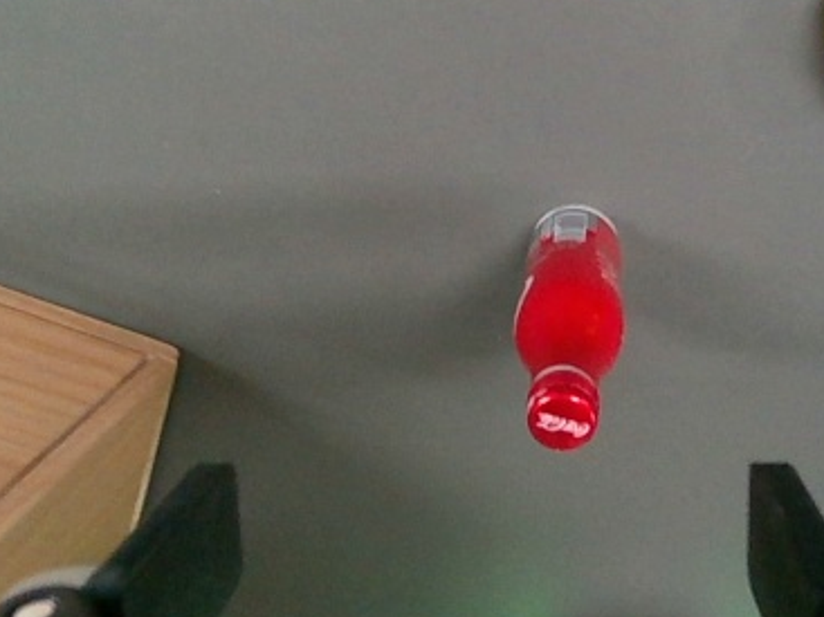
Tell me the along-axis distance from the gripper's tips to the bottle seen at [569, 326]. [m]
Answer:
Approx. 0.214 m
am i left of the bottle seen at [569, 326]
True or false?
Answer:
True
